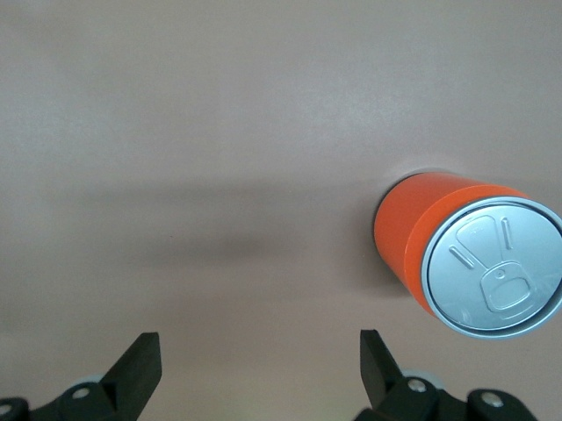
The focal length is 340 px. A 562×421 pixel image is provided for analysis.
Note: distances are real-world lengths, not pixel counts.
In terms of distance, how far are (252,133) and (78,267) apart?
399 mm

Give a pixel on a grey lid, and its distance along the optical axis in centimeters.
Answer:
(492, 268), 36.7 centimeters

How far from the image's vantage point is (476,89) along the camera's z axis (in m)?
0.520

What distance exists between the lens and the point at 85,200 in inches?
23.08

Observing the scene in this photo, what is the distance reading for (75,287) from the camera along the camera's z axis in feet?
2.035

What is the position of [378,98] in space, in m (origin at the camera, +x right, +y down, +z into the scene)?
(0.148, -0.177, 0.529)

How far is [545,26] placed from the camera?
19.63 inches

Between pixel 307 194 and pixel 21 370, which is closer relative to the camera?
pixel 307 194

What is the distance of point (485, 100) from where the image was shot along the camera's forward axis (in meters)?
0.522

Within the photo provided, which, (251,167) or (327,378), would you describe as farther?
(327,378)

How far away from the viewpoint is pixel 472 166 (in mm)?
542

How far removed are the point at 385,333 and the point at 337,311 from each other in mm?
97

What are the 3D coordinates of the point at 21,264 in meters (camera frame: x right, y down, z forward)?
(-0.479, 0.096, 0.616)

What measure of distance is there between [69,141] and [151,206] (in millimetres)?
173

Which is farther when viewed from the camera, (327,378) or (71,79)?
(327,378)

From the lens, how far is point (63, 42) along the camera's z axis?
535mm

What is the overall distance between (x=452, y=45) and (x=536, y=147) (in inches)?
8.29

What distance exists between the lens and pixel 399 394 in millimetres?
103
